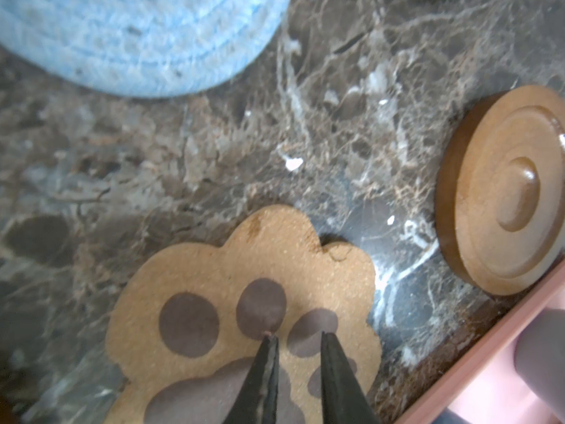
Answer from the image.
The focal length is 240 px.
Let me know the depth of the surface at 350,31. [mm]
96mm

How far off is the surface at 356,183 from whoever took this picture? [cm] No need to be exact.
11cm

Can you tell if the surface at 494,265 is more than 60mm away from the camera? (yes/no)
Yes

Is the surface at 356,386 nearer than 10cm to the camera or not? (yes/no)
Yes

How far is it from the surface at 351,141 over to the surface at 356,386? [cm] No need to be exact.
8cm

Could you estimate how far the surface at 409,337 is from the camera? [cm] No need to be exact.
13cm

